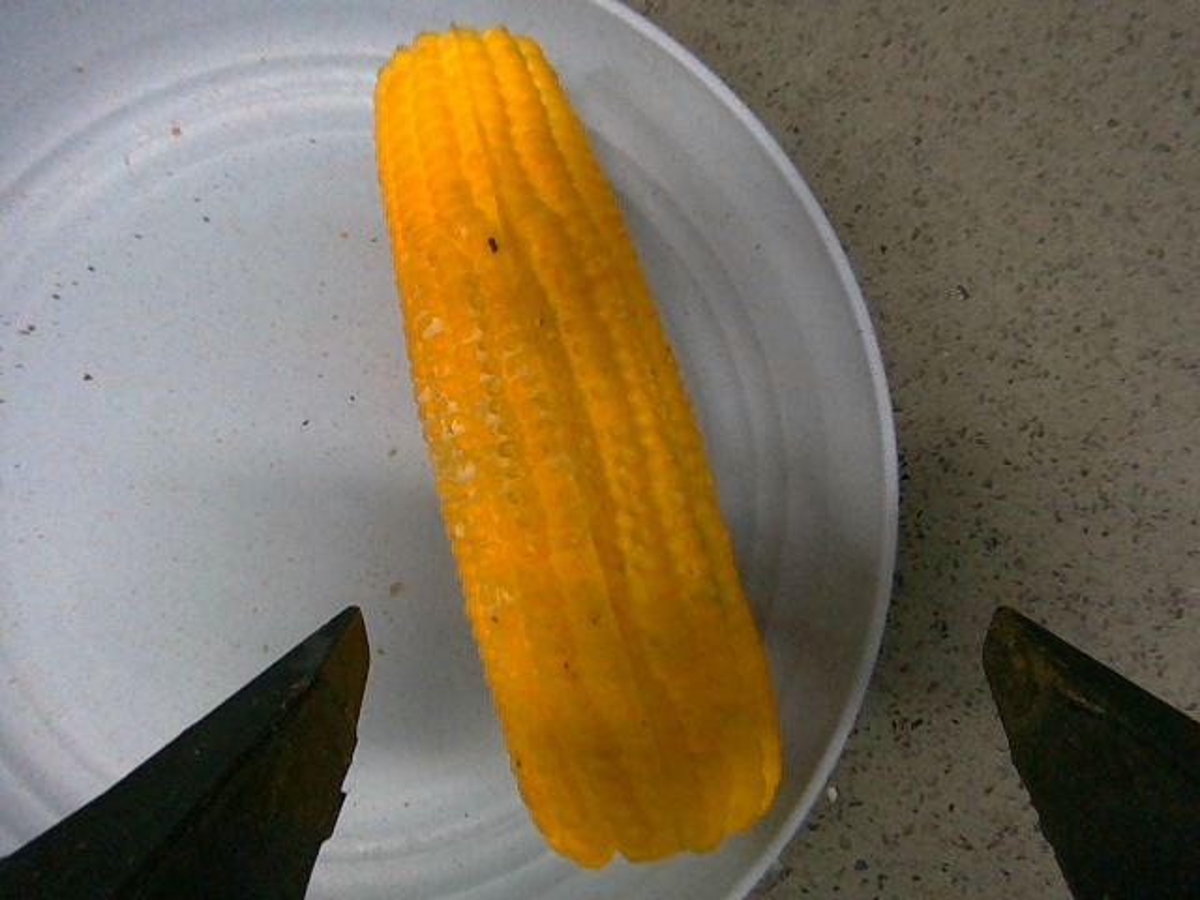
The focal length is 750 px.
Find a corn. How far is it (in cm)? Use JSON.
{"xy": [623, 655], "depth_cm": 11.8}
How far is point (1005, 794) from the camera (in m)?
0.17
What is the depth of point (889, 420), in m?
0.14
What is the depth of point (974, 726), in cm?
17.2
